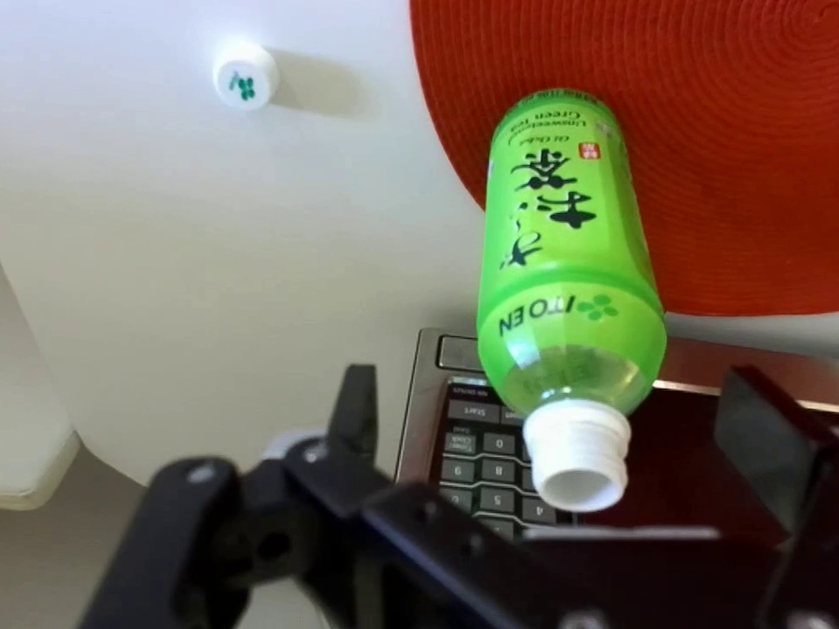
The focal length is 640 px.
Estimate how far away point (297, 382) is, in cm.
50.5
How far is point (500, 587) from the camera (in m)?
0.075
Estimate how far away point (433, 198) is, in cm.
37.2
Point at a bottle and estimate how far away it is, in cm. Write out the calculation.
Location: (568, 228)
Edge pixels: (478, 301), (661, 301)
Size in the image = 661 - 478 = 183 px
Real size ≈ 6.3 cm
Distance = focal length × real size / size in the image = 640 × 6.3 / 183 = 22.0 cm
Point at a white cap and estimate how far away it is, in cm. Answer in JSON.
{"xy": [246, 78], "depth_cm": 32.5}
